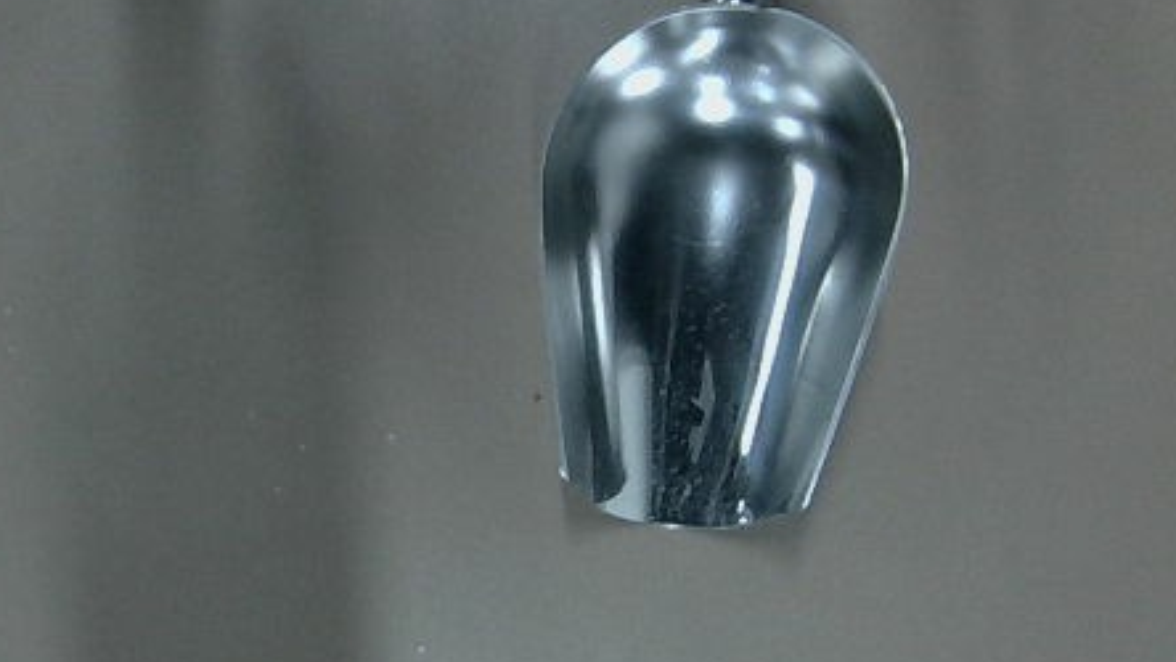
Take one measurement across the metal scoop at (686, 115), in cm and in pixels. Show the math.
Physical span ≈ 8.6 cm
Edges: (562, 115), (896, 115)
Span in the image = 896 - 562 = 334 px
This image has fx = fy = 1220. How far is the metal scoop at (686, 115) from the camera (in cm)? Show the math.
Distance from the camera = focal length × physical span / span in the image = 1220 × 8.6 / 334 = 31.4 cm
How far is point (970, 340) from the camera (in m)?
0.355
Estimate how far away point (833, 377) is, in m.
0.330
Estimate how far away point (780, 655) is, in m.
0.356
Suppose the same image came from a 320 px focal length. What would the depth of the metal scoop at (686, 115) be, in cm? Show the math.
Distance from the camera = focal length × physical span / span in the image = 320 × 8.6 / 334 = 8.2 cm
